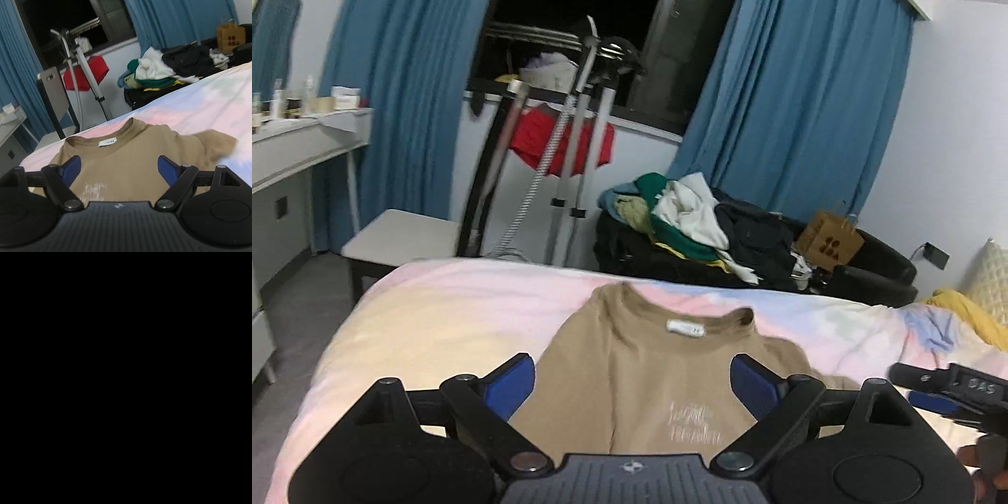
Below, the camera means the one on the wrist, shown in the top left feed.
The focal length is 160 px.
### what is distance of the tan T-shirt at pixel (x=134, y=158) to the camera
15 in.

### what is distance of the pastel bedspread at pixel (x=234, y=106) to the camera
16 in.

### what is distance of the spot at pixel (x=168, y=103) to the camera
21 in.

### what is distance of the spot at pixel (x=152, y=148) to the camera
15 in.

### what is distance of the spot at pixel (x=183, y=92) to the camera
21 in.

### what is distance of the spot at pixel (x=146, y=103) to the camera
45 in.

